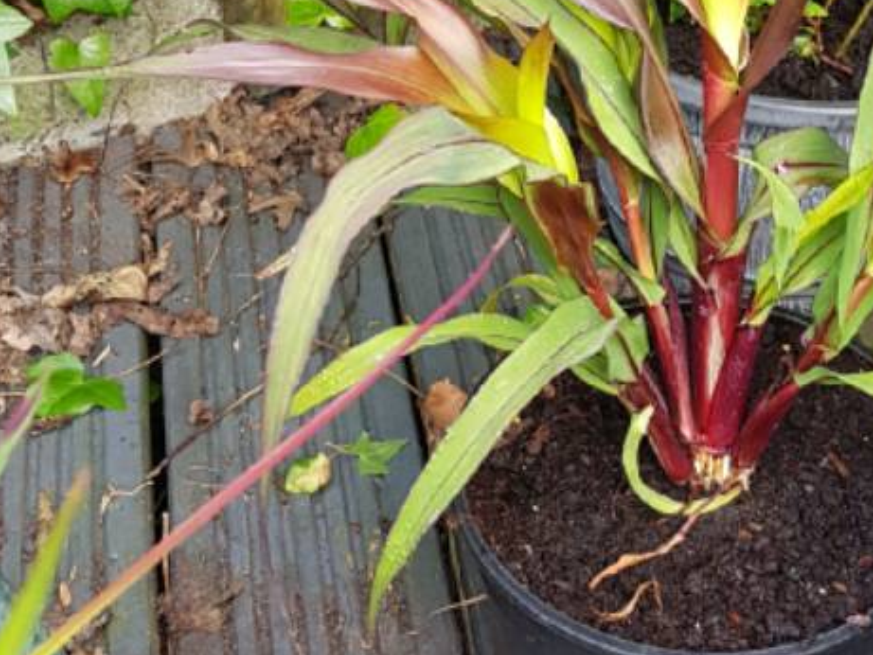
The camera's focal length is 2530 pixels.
Question: Guess how far the green leaf at pixel <345, 218> is from the lens.
Answer: ~965 mm

Question: Less than 2000 mm from the camera: is that where the red stem at pixel <718, 230> is?
Answer: yes

Question: I'd like the distance from the camera to point <57, 161>.
Answer: ~1547 mm

Question: Estimate the camera's range to point <404, 142>.
Answer: ~1004 mm

